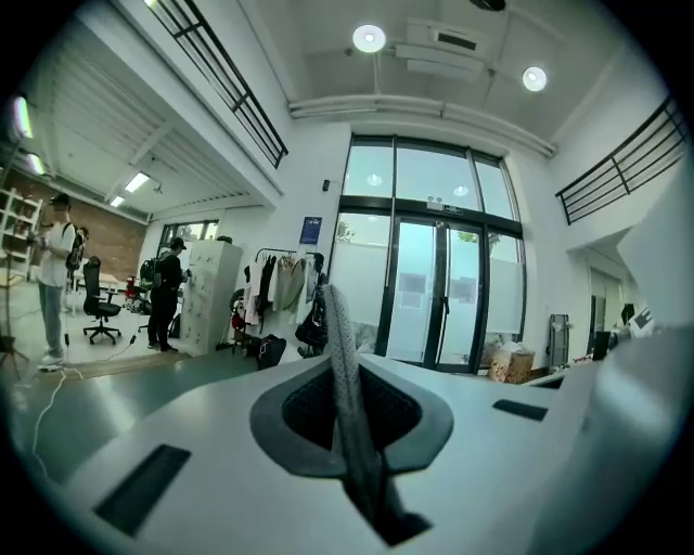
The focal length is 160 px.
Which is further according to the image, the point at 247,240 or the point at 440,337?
the point at 247,240

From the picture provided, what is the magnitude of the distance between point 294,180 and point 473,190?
11.138ft

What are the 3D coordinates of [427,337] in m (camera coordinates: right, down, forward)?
(1.279, 0.969, 2.300)

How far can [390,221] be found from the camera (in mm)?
2576

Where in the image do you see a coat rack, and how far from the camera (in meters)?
(285, 287), 1.968 meters

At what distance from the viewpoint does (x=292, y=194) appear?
2.596 metres

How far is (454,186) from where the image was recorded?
2545 mm

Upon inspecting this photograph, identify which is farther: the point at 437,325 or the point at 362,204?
the point at 362,204

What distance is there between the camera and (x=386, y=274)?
2.504 metres

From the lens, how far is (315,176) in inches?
102.96

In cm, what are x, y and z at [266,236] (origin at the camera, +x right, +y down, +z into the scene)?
(-130.9, -63.9, 253.3)

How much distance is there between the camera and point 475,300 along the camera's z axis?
226.5cm

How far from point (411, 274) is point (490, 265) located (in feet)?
4.859

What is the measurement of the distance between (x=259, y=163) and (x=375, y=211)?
75.72 inches

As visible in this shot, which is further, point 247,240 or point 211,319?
point 247,240

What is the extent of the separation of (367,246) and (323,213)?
87.7 centimetres

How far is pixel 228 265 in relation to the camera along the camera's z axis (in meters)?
2.299

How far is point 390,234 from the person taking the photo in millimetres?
2557
